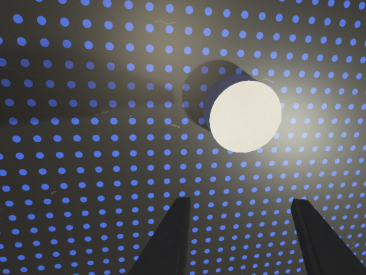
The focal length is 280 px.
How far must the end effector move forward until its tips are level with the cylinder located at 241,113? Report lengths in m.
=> about 0.058 m
